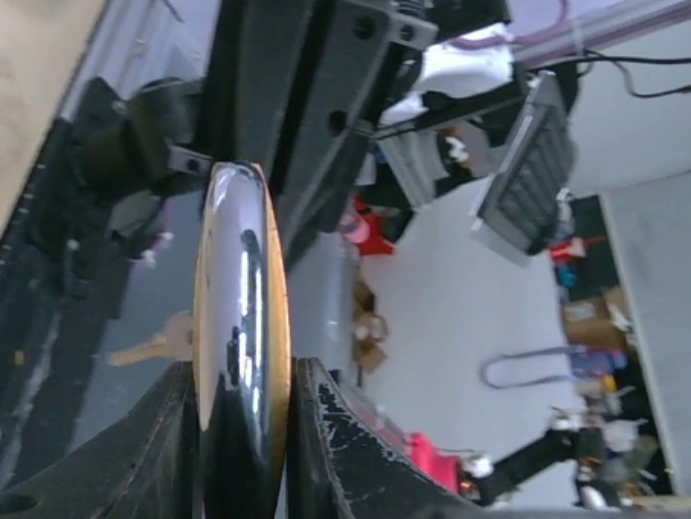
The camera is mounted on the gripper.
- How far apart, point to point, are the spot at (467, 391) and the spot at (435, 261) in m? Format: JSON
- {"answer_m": 0.711}
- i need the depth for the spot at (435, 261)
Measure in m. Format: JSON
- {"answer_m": 3.294}
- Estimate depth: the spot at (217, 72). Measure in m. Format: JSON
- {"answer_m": 0.243}
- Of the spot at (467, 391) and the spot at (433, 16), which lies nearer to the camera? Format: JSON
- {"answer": "spot at (433, 16)"}
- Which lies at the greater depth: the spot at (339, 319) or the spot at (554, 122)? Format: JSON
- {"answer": "spot at (339, 319)"}
